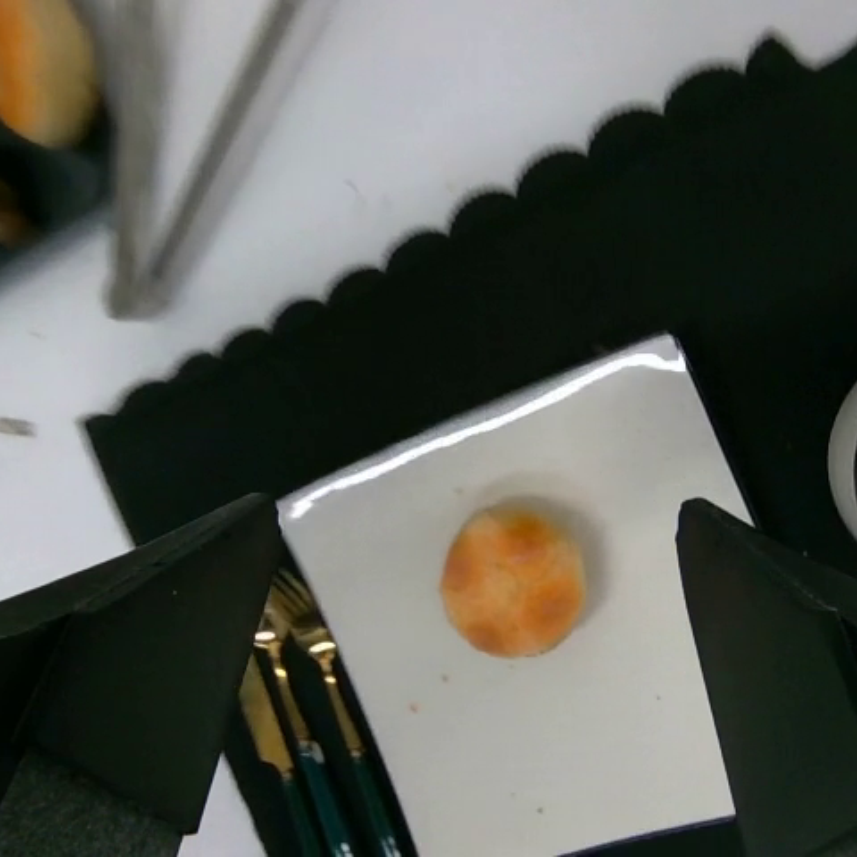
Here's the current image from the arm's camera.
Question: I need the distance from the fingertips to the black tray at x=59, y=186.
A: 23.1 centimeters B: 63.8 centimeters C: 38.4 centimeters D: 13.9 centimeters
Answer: C

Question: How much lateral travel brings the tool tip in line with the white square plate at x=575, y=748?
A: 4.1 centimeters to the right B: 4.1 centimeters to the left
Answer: A

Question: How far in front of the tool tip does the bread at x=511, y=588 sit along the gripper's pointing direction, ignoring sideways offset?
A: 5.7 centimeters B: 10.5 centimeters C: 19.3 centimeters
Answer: A

